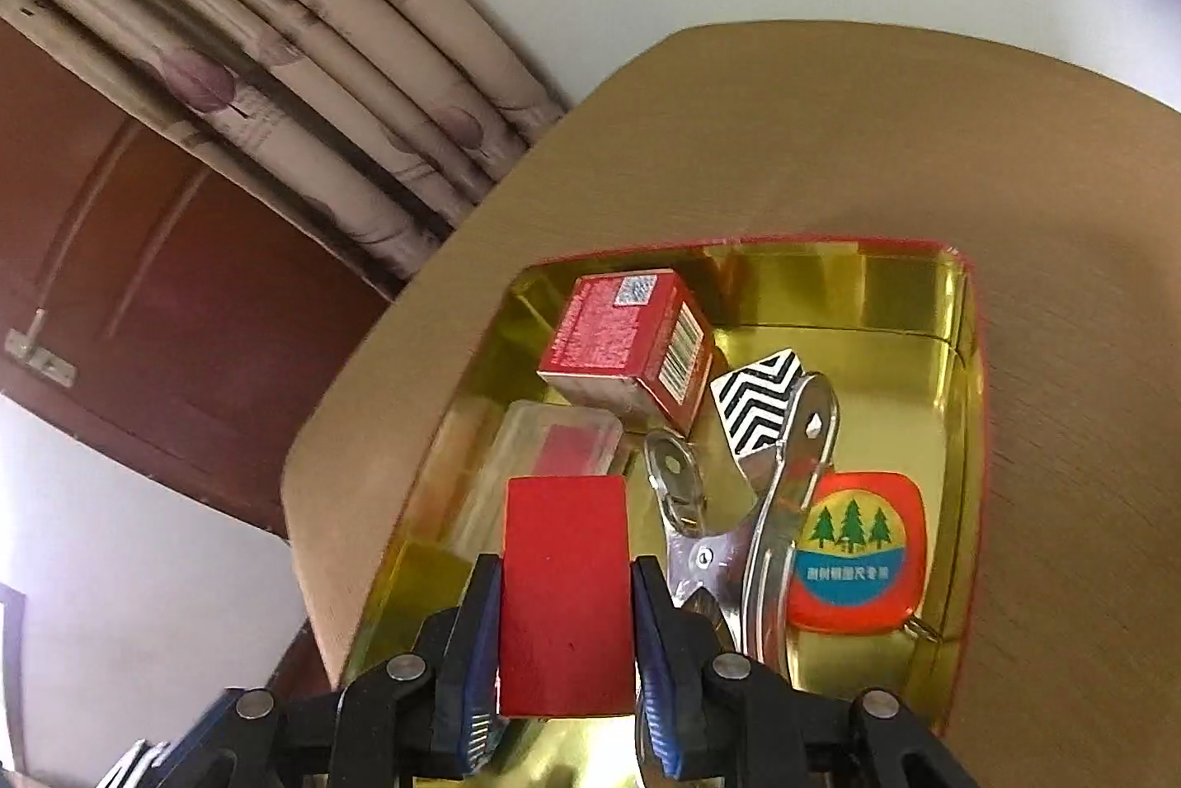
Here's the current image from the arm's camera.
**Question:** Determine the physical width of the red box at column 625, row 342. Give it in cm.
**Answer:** Approximately 5.3cm.

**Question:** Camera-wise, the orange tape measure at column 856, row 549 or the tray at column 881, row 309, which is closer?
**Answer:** Should be the orange tape measure.

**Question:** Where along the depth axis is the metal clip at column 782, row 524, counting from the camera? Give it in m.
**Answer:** The camera is 0.116m from the metal clip at column 782, row 524.

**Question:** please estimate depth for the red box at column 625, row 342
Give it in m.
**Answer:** Looks like 0.148m.

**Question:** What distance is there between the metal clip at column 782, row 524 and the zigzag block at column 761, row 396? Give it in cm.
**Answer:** It comes to 3.5cm.

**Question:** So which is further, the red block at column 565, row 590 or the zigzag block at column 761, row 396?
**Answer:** Probably the zigzag block.

